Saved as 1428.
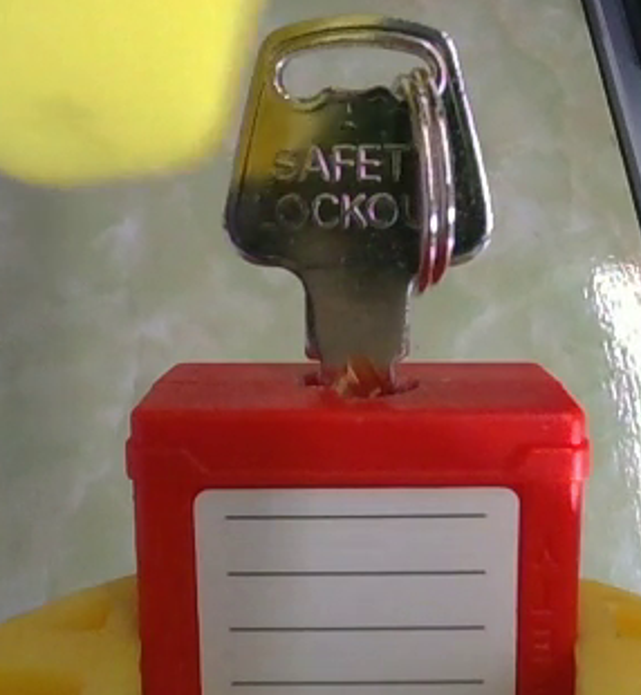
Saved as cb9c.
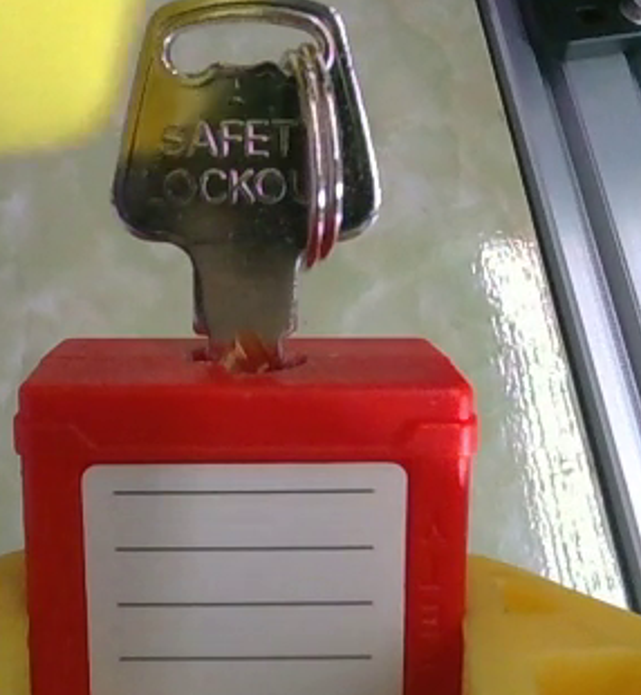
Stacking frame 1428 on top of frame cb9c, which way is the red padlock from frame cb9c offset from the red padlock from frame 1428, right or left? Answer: Left
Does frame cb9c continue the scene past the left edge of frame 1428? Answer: No
